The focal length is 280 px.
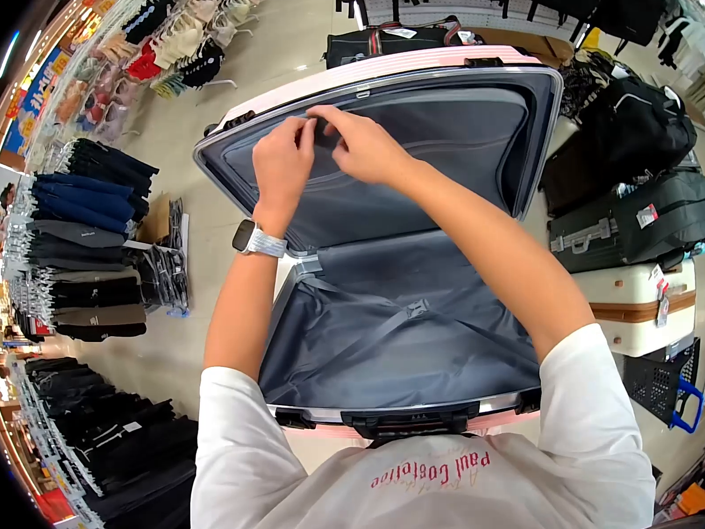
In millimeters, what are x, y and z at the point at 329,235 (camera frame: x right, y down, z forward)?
(-55, -68, 654)

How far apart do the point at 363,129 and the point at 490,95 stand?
196 millimetres

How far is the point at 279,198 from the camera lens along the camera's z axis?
1.017ft

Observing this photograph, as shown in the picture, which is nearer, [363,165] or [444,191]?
[444,191]

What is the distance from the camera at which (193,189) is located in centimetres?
160.7

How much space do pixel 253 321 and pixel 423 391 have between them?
363 millimetres

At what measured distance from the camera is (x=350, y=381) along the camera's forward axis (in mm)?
558

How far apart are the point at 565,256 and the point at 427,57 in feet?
3.976

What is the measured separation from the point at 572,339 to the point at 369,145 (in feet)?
0.957

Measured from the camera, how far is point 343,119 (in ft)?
0.981

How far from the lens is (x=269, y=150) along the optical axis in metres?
0.283

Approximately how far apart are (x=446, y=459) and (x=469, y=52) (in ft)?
1.808

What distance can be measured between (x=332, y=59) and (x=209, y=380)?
75.2 cm

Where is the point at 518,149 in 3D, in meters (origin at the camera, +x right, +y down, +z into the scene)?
(0.309, -0.218, 0.415)

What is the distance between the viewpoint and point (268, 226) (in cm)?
31.4

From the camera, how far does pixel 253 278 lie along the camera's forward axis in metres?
0.305

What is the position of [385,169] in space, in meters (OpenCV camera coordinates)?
(0.036, -0.106, 0.291)

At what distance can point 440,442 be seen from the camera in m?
0.270

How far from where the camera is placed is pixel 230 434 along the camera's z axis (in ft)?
0.685
